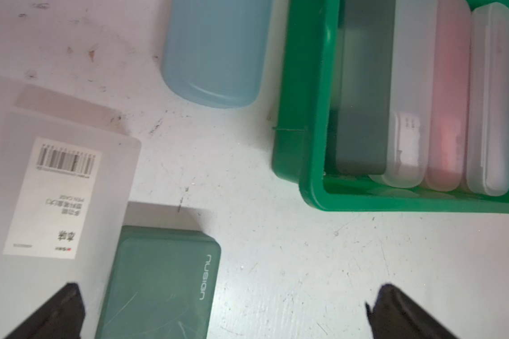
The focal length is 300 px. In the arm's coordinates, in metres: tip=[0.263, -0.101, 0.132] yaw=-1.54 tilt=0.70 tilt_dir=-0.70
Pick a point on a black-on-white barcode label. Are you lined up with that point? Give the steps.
Black-on-white barcode label: pixel (53, 202)
Spot straight below the gripper: (138, 217)
Gap right in the picture ≈ -0.049 m
Gap up in the picture ≈ 0.020 m
Picture right, in the arm's axes = (cos(yaw), sin(yaw)) = (cos(-1.54), sin(-1.54)) = (0.031, -1.000)
Picture up, in the arm's axes = (-sin(yaw), cos(yaw)) = (1.000, 0.031)
Move = gap right × picture right + gap up × picture up = -0.049 × (0.031, -1.000) + 0.020 × (1.000, 0.031) = (0.018, 0.050) m
Target = tip + move = (0.263, -0.101) + (0.018, 0.050) = (0.281, -0.051) m
Length of the move = √(0.018² + 0.050²) = 0.053 m
Lined up (within 0.02 m)? 0.053 ≥ 0.02, so no
